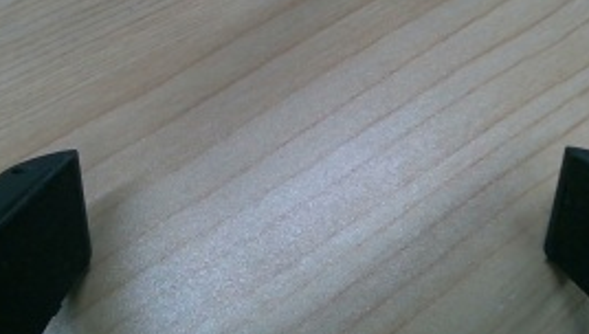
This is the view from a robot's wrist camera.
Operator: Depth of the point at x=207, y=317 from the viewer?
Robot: 5.0 inches
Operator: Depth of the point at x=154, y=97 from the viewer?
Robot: 6.0 inches
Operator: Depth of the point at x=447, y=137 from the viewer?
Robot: 6.1 inches
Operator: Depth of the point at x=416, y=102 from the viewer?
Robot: 6.3 inches
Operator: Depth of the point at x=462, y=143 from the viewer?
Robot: 6.1 inches
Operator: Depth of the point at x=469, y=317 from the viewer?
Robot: 5.3 inches
